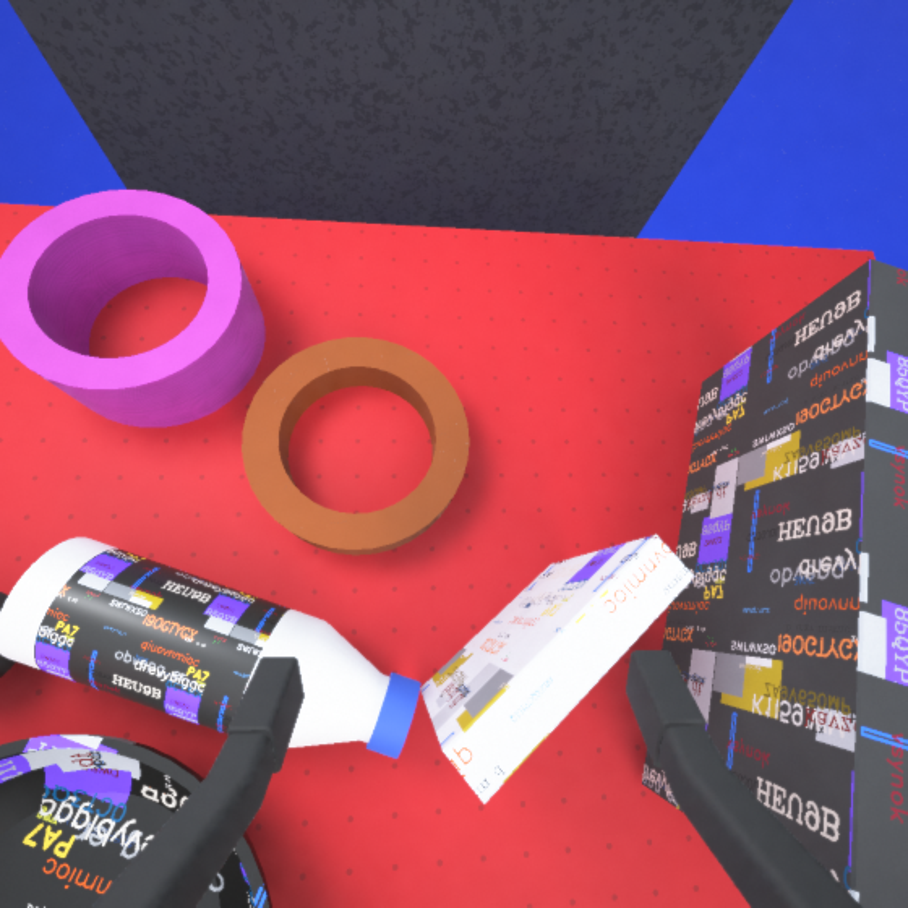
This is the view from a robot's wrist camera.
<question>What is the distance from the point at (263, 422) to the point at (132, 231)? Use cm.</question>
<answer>12 cm</answer>
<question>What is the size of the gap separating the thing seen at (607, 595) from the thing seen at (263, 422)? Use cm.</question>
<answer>6 cm</answer>
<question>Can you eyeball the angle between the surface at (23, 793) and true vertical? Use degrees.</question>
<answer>45 deg</answer>
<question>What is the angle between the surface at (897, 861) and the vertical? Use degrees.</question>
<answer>90 deg</answer>
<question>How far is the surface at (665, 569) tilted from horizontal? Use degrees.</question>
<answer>0 deg</answer>
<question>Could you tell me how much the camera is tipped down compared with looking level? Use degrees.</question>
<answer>72 deg</answer>
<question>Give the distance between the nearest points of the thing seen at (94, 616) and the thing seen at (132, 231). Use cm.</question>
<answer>6 cm</answer>
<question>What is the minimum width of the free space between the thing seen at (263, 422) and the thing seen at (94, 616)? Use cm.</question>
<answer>3 cm</answer>
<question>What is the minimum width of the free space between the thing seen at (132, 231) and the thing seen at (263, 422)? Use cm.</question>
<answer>2 cm</answer>
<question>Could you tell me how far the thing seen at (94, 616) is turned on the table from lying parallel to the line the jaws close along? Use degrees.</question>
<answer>19 deg</answer>
